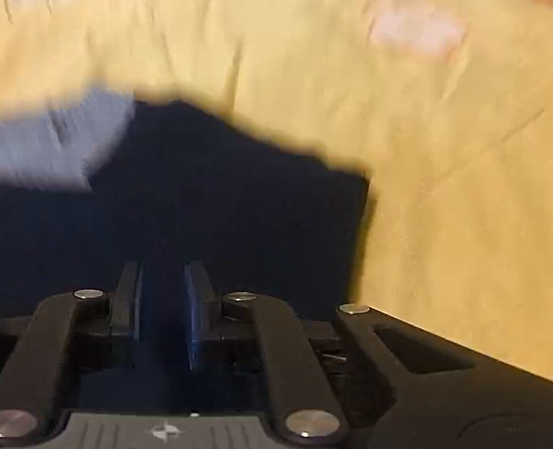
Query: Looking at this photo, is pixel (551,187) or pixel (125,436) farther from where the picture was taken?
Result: pixel (551,187)
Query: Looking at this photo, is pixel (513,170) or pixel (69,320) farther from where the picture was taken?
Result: pixel (513,170)
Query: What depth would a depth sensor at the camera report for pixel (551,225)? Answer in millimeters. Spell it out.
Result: two hundred five millimetres
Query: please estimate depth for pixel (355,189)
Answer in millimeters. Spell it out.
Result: two hundred twenty-one millimetres
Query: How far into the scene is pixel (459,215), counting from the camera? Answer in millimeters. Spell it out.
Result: two hundred thirteen millimetres
